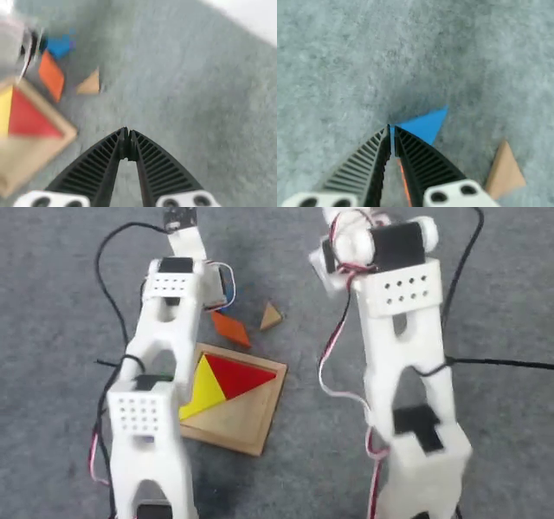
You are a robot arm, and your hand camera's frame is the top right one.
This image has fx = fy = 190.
I need to know: is the blue triangle at 424,124 over 30 cm from the camera? Answer in JSON.
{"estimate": false}
Please estimate how far the blue triangle at 424,124 lies from the counter at 342,56. Report lengths in centimeters. Answer in JSON.
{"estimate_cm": 7.1}
Can you tell how far point 540,22 is from the camera (centimeters)? Answer in JSON.
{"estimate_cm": 14.7}
does point 453,175 sit closer to the lens than point 447,85 does
Answer in JSON.
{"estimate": true}
From the camera, how far is the counter at 342,56 (centimeters)? Answer in JSON.
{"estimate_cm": 13.1}
Need depth of point 516,199 from the camera. Report lengths in centimeters. Answer in JSON.
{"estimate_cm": 15.2}
